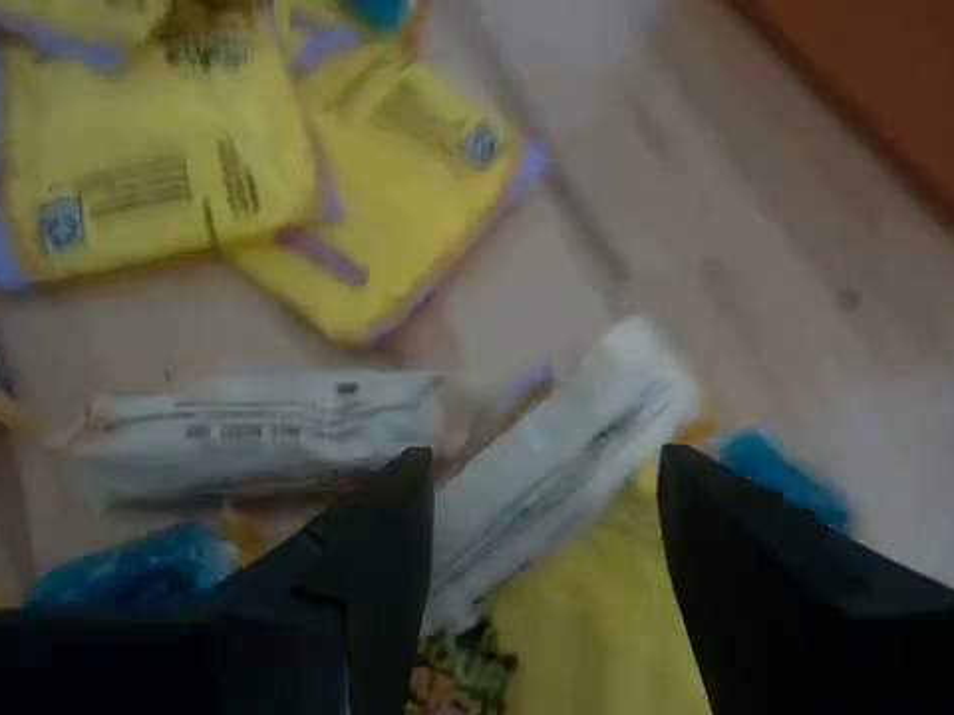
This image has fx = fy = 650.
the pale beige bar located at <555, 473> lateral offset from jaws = right by 0.5 centimetres
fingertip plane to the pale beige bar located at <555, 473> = 1.0 centimetres
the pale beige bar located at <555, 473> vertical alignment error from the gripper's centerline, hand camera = down by 0.6 centimetres
